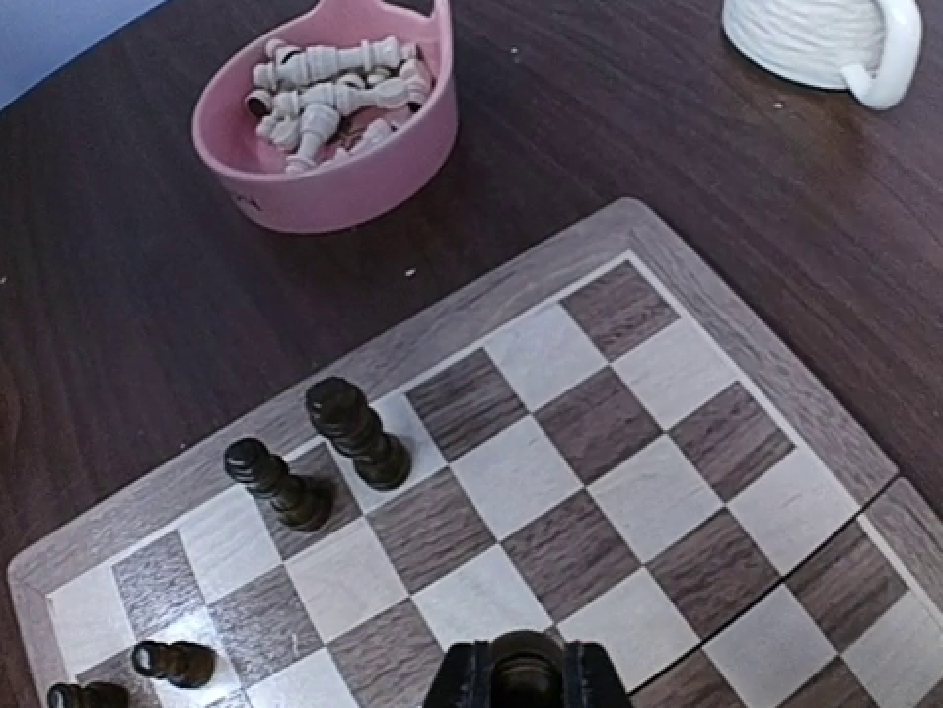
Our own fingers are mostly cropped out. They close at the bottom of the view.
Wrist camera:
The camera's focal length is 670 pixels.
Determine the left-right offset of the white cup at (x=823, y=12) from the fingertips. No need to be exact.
Right: 0.15 m.

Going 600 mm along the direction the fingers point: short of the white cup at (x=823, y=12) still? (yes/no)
No.

